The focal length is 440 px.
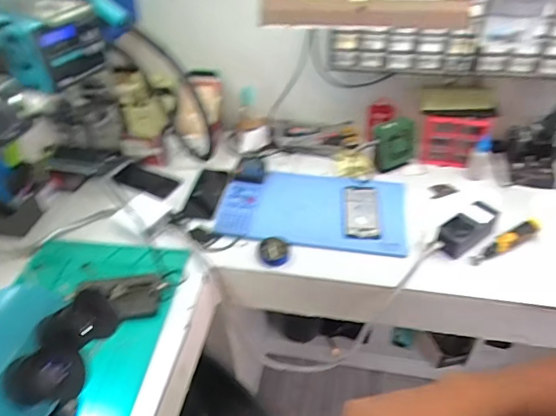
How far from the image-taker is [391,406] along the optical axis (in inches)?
14.66

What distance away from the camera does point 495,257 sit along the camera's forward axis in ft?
2.658

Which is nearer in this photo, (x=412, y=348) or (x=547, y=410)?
(x=547, y=410)

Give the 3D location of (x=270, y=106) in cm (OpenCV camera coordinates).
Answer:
(-1.7, -24.4, 107.1)

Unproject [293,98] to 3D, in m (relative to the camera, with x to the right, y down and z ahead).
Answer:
(0.037, -0.256, 1.033)

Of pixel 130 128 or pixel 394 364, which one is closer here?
pixel 130 128

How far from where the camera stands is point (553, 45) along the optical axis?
80.5cm

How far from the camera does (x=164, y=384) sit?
71.7 centimetres

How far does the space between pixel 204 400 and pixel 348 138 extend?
81.6 cm

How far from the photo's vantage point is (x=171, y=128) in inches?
37.83

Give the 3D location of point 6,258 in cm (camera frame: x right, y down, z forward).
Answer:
(-51.2, 9.5, 83.7)

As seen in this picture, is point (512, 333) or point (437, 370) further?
point (437, 370)

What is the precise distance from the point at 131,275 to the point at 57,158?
1.176ft

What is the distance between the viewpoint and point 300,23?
2.162ft

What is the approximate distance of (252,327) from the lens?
144.9 cm

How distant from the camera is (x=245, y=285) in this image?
2.741 ft

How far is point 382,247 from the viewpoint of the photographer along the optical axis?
84.4 cm

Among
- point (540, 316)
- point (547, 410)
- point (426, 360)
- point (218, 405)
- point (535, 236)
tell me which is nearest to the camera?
point (547, 410)

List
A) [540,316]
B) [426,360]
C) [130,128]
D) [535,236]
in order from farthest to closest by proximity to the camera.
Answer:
[426,360] > [130,128] > [535,236] > [540,316]

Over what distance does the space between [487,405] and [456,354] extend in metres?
1.033

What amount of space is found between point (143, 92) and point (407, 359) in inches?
43.32

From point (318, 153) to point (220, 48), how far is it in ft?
1.054

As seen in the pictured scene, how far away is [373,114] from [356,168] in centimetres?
14.9
